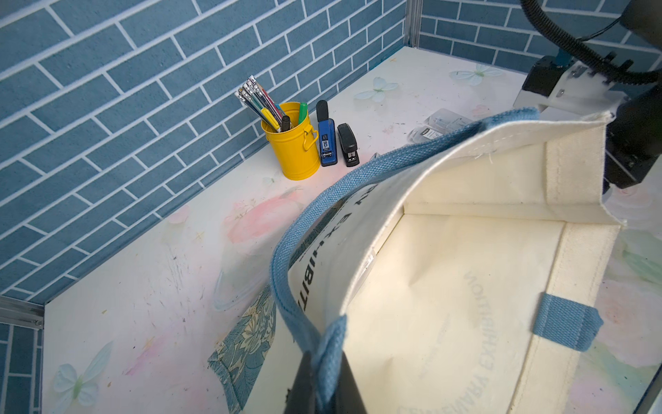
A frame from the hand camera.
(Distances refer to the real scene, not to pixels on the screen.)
What is the direct line distance between the spot at pixel (131, 312) and the spot at pixel (594, 327)? About 0.63 metres apart.
The spot at pixel (241, 253) — depth? Estimated at 0.44 metres.
Depth to the spot at pixel (258, 109), please. Looks like 0.43 metres.
Distance from camera to the spot at pixel (446, 346): does it exceed 0.11 metres? Answer yes or no. yes
Find which of the spot at pixel (239, 277) and the spot at pixel (594, 327) lies farther from the camera. That would be the spot at pixel (239, 277).
Give me the direct distance from the spot at pixel (239, 277) to the spot at pixel (258, 109). approx 0.29 metres
